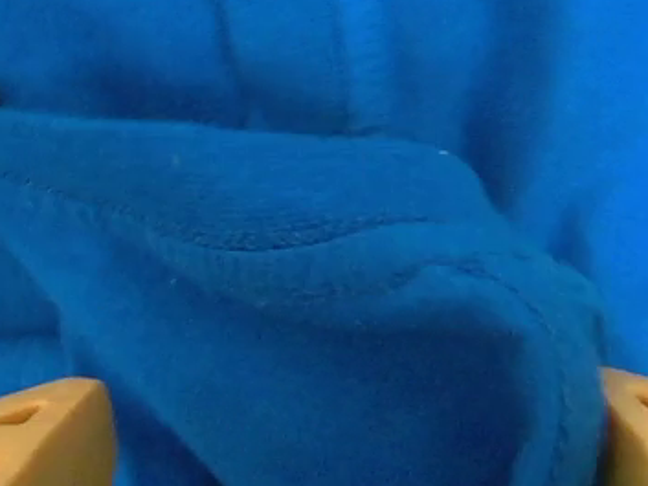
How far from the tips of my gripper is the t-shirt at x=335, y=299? 21 mm
